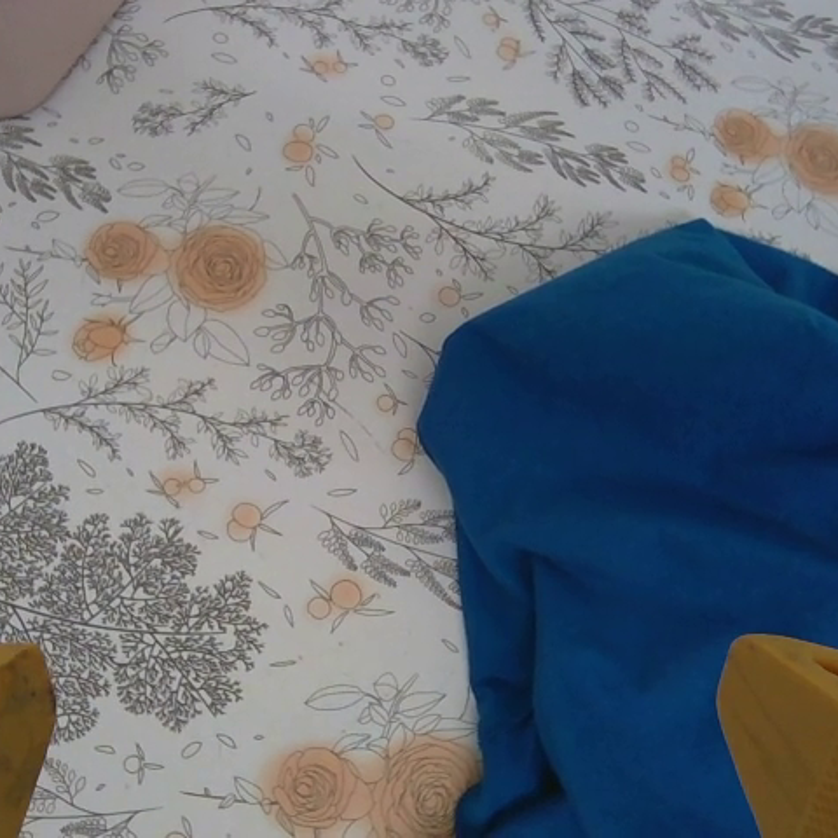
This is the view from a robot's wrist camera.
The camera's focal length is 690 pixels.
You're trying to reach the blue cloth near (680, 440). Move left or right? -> Right.
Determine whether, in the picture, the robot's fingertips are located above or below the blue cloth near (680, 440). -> Below.
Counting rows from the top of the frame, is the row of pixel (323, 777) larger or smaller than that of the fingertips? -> Larger.
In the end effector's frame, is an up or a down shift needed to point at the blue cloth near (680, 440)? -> Down.
